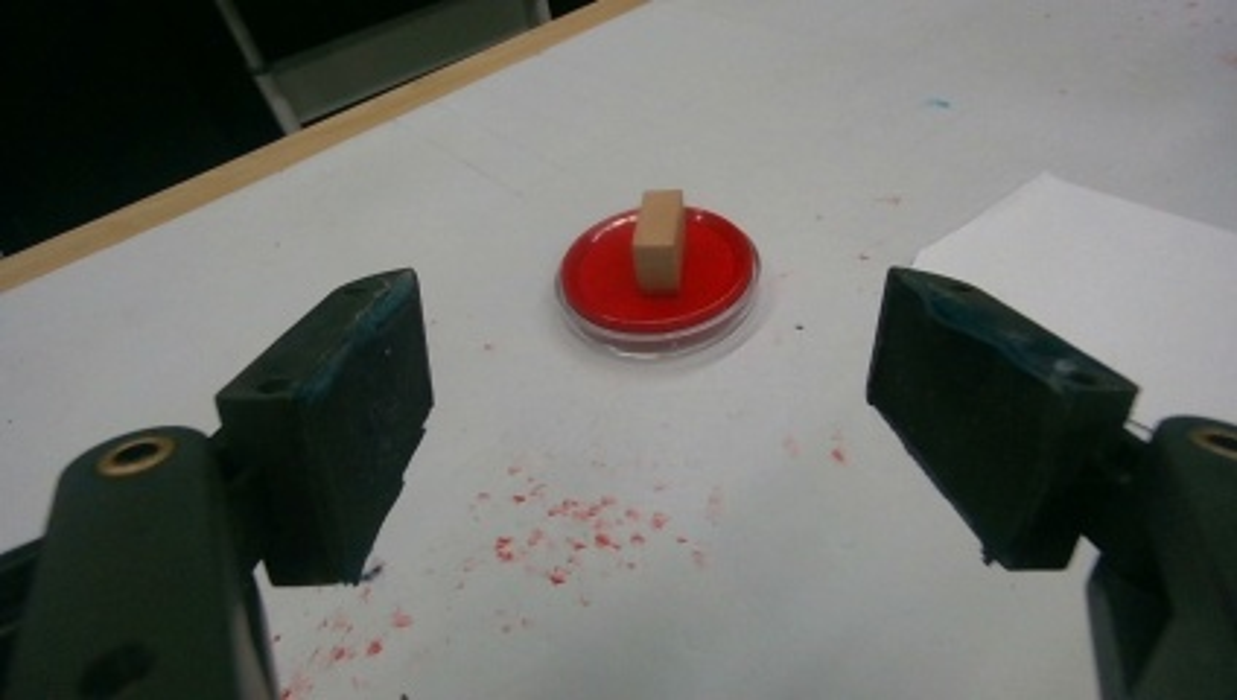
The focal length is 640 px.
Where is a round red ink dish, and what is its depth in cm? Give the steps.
Pixel: (643, 325)
Edge pixels: (558, 288), (756, 278)
Span in the image = √((756 − 558)² + (288 − 278)²) = 198 px
Physical span ≈ 7.6 cm
Depth = focal length × physical span / span in the image = 640 × 7.6 / 198 = 24.6 cm
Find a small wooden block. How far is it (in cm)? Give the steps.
Pixel: (657, 240)
Edge pixels: (659, 191), (659, 293)
Span in the image = 293 − 191 = 102 px
Physical span ≈ 3.9 cm
Depth = focal length × physical span / span in the image = 640 × 3.9 / 102 = 24.5 cm
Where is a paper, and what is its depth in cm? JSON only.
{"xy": [1110, 269], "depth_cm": 23.3}
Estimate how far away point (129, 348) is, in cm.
28.6
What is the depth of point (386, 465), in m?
0.090
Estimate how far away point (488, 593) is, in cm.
18.1
